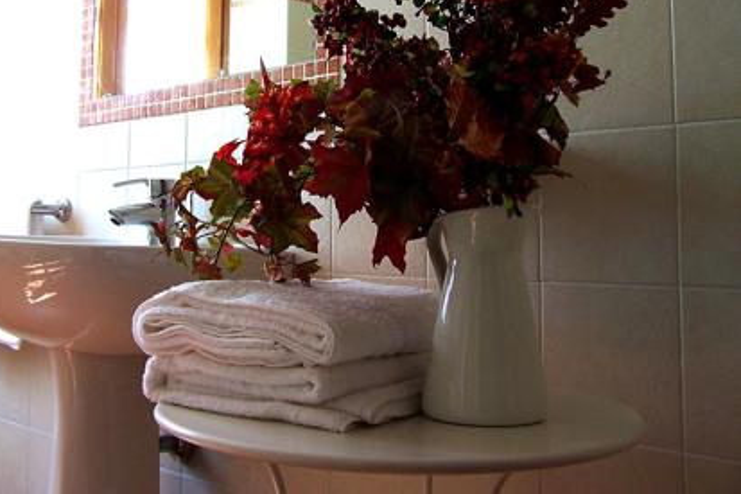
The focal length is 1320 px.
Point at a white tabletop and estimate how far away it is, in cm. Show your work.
Pixel: (420, 441)
Edge pixels: (165, 430), (639, 437)
Size in the image = sqrt((639 - 165)**2 + (437 - 430)**2) = 474 px
Real size ~ 46.0 cm
Distance = focal length * real size / size in the image = 1320 * 46.0 / 474 = 128.1 cm
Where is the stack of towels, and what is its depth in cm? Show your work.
Pixel: (287, 351)
Edge pixels: (137, 340), (427, 354)
Size in the image = sqrt((427 - 137)**2 + (354 - 340)**2) = 290 px
Real size ~ 30.6 cm
Distance = focal length * real size / size in the image = 1320 * 30.6 / 290 = 139.3 cm
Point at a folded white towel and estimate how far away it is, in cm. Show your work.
Pixel: (287, 322)
Edge pixels: (133, 322), (435, 318)
Size in the image = sqrt((435 - 133)**2 + (322 - 318)**2) = 302 px
Real size ~ 32.0 cm
Distance = focal length * real size / size in the image = 1320 * 32.0 / 302 = 139.9 cm
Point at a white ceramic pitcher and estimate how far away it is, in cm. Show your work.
Pixel: (485, 322)
Edge pixels: (483, 209), (487, 424)
Size in the image = sqrt((487 - 483)**2 + (424 - 209)**2) = 215 px
Real size ~ 22.3 cm
Distance = focal length * real size / size in the image = 1320 * 22.3 / 215 = 136.9 cm
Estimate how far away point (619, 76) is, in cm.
164.4
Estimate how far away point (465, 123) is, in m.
1.316
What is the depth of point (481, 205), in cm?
139.0
